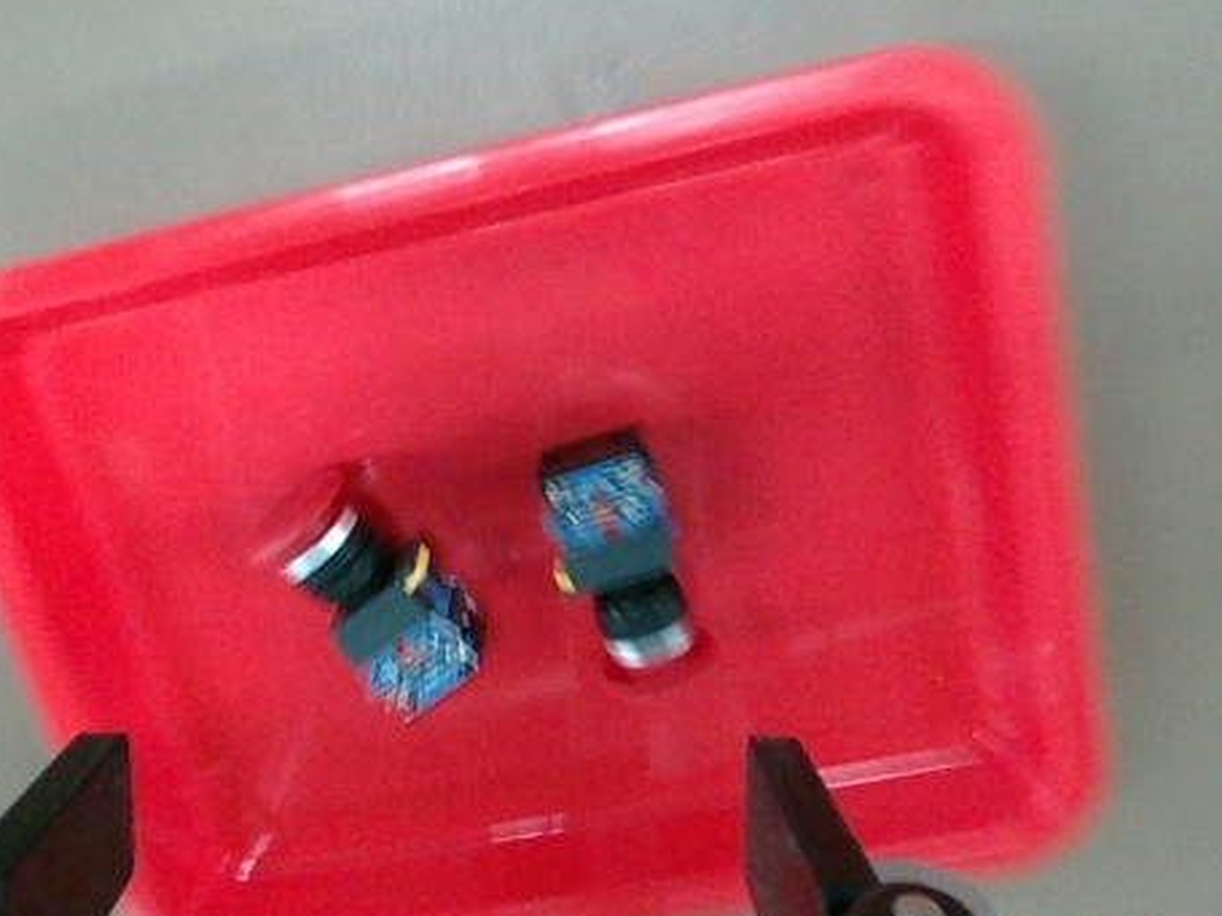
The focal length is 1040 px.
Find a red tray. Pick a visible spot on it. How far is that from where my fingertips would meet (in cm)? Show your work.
Where the fingertips would meet: at (442, 760), depth: about 16.4 cm
Red tray: at (847, 326), depth: about 32.6 cm
Forward = object depth - fingertip depth = 32.6 - 16.4 = 16.2 cm
Right of the fingertips: about 11.7 cm
Down from the fingertips: about -7.5 cm
Distance = sqrt(forward^2 + right^2 + down^2) = sqrt(16.2^2 + 11.7^2 + (-7.5)^2) = 21.3 cm
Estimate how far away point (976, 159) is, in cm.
29.0
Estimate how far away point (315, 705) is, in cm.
37.5
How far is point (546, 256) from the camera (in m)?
0.327
